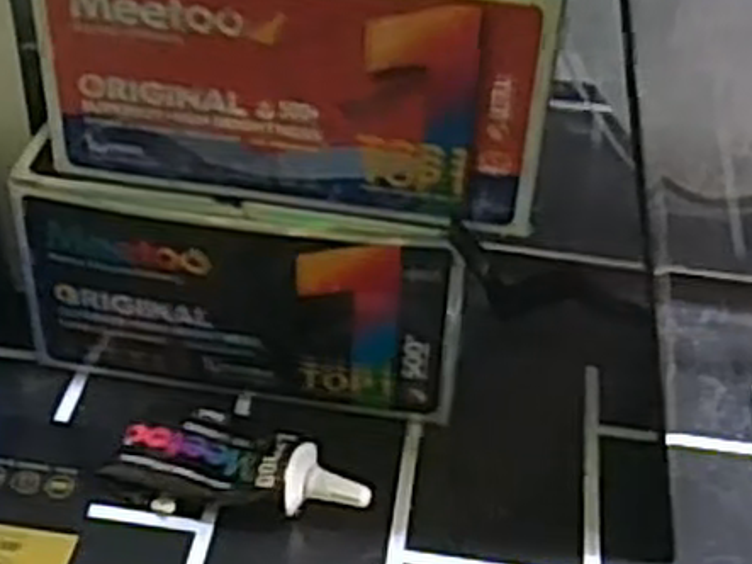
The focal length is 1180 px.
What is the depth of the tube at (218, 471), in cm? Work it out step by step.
Opposite edges: (112, 455), (373, 495)
True span ≈ 10.0 cm
Span in the image = sqrt((373 - 112)^2 + (495 - 455)^2) = 264 px
Distance from the camera = focal length * true span / span in the image = 1180 * 10.0 / 264 = 44.7 cm
